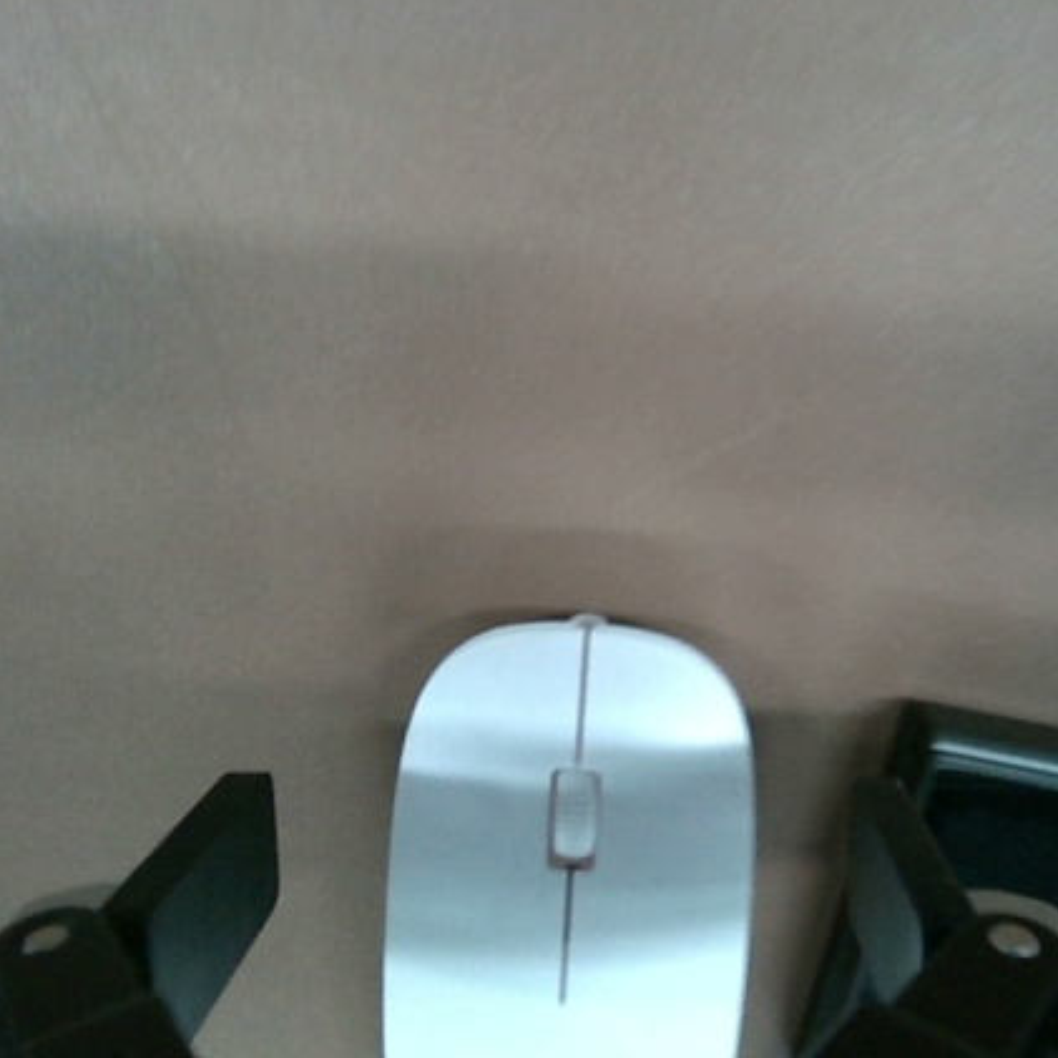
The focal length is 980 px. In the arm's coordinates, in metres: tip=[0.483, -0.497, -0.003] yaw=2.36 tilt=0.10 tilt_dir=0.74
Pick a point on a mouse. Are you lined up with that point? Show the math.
Mouse: pixel (574, 805)
Going straight down, the gripper lands at: (562, 833)
Error right in the image ~ 0.004 m
Error up in the image ~ 0.015 m
Image right, in the arm's axes = (cos(yaw), sin(yaw)) = (cos(2.36), sin(2.36)) = (-0.710, 0.704)
Image up, in the arm's axes = (-sin(yaw), cos(yaw)) = (-0.704, -0.710)
Move = error right * image right + error up * image up = 0.004 * (-0.710, 0.704) + 0.015 * (-0.704, -0.710) = (-0.013, -0.008) m
Target = tip + move = (0.483, -0.497) + (-0.013, -0.008) = (0.470, -0.505) m
Distance to move = sqrt((-0.013)**2 + (-0.008)**2) = 0.015 m
Lined up (within 0.02 m)? 0.015 < 0.02, so yes
